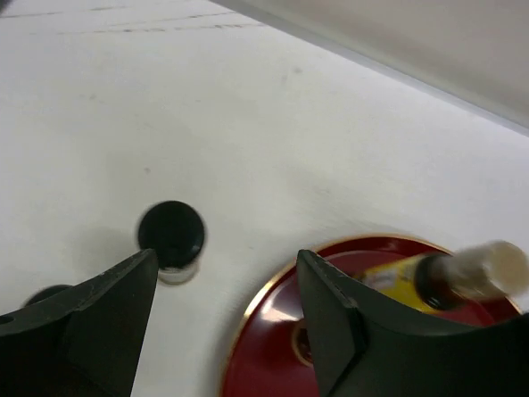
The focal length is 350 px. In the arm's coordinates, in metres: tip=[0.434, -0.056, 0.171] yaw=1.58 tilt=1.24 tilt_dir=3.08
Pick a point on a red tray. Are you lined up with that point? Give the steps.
Red tray: at (268, 392)
Going straight down, the gripper lands at: (196, 301)
Offset right in the image ≈ 0.059 m
Offset up in the image ≈ -0.072 m
Image right, in the arm's axes = (cos(yaw), sin(yaw)) = (cos(1.58), sin(1.58)) = (-0.009, 1.000)
Image up, in the arm's axes = (-sin(yaw), cos(yaw)) = (-1.000, -0.009)
Move = offset right × image right + offset up × image up = 0.059 × (-0.009, 1.000) + (-0.072) × (-1.000, -0.009) = (0.071, 0.060) m
Goal = tip + move = (0.434, -0.056) + (0.071, 0.060) = (0.505, 0.004) m
Length of the move = √(0.071² + 0.060²) = 0.093 m
Lined up (within 0.02 m)? 0.093 ≥ 0.02, so no
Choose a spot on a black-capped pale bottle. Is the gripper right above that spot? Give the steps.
Black-capped pale bottle: at (434, 281)
Going straight down, the gripper lands at: (196, 301)
Offset right in the image ≈ 0.131 m
Offset up in the image ≈ -0.001 m
Image right, in the arm's axes = (cos(yaw), sin(yaw)) = (cos(1.58), sin(1.58)) = (-0.009, 1.000)
Image up, in the arm's axes = (-sin(yaw), cos(yaw)) = (-1.000, -0.009)
Move = offset right × image right + offset up × image up = 0.131 × (-0.009, 1.000) + (-0.001) × (-1.000, -0.009) = (0.000, 0.131) m
Goal = tip + move = (0.434, -0.056) + (0.000, 0.131) = (0.434, 0.075) m
Length of the move = √(0.000² + 0.131²) = 0.131 m
Lined up (within 0.02 m)? 0.131 ≥ 0.02, so no
